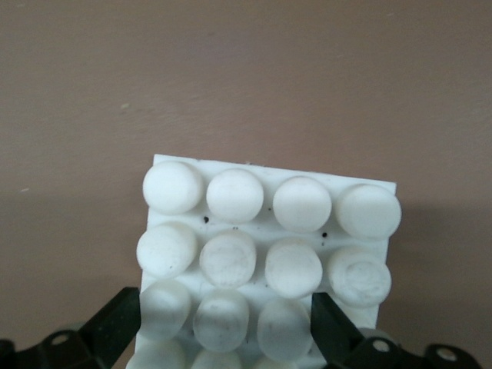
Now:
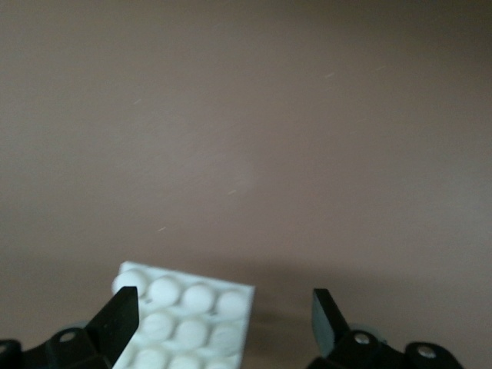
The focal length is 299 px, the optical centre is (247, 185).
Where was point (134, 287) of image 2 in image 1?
on the gripper
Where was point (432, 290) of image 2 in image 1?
out of view
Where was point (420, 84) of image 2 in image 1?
out of view
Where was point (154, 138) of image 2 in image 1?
out of view
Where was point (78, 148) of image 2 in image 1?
out of view
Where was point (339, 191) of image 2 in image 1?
[310, 72]
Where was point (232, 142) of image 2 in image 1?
[108, 23]
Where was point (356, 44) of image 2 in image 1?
out of view
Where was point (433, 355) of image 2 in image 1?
on the gripper
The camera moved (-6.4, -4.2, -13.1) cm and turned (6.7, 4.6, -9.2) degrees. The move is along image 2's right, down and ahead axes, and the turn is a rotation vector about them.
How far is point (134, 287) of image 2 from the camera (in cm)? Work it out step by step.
In image 1: it moves with the camera, so can't triangulate
Depth ≈ 14.6 cm
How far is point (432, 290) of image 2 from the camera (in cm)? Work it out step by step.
In image 1: out of view, so can't triangulate
Depth ≈ 28.8 cm
